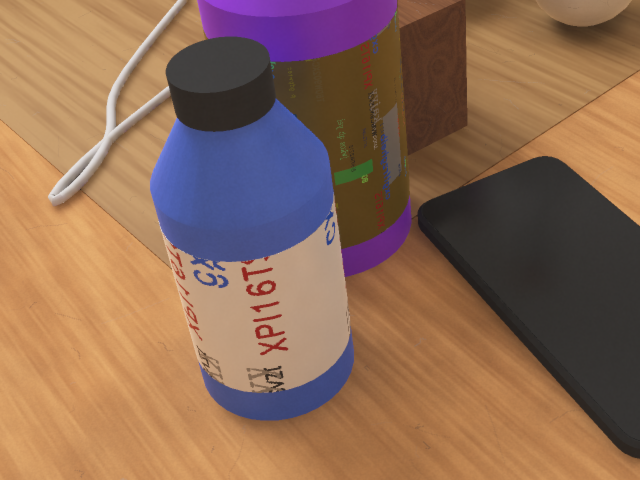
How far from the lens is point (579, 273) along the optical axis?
37.6 centimetres

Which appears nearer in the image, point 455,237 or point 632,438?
point 632,438

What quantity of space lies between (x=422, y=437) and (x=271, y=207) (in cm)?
10.1

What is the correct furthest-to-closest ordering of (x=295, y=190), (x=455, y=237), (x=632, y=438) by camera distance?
(x=455, y=237) > (x=632, y=438) > (x=295, y=190)

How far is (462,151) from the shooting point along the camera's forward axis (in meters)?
0.452

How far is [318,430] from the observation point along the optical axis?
345 mm

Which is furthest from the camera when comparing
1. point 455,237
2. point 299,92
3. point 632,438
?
point 455,237

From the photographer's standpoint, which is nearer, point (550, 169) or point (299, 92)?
point (299, 92)

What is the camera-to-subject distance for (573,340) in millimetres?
352

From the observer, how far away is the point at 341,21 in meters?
0.328

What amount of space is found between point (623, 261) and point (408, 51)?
0.405 feet

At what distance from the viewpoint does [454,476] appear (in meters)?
0.325

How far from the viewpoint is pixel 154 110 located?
505 millimetres

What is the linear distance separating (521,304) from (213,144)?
0.140m

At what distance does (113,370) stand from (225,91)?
0.470 feet

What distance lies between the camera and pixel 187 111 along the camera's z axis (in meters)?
0.284

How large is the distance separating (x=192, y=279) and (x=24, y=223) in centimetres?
16.6

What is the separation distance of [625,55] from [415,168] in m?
0.132

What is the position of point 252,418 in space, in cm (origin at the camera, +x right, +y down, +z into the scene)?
(-2.3, 6.2, 35.0)

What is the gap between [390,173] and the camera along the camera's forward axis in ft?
1.251

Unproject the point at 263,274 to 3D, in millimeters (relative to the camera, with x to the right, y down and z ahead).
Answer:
(-17, 10, 304)

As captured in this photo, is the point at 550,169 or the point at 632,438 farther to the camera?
the point at 550,169

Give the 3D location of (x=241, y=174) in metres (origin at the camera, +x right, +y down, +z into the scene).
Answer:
(-0.022, -0.019, 0.289)
